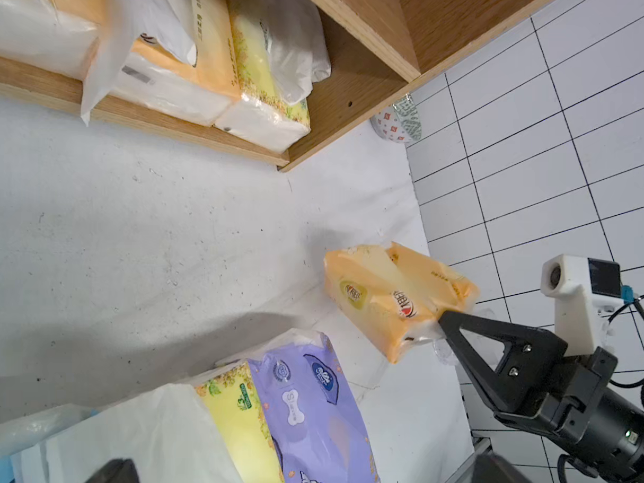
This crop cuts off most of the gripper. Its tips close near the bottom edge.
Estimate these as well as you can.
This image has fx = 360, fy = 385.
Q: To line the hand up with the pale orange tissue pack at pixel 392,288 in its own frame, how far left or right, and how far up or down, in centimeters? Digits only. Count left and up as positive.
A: -8.7, -6.3
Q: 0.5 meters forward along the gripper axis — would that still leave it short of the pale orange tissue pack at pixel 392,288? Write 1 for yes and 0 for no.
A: 0
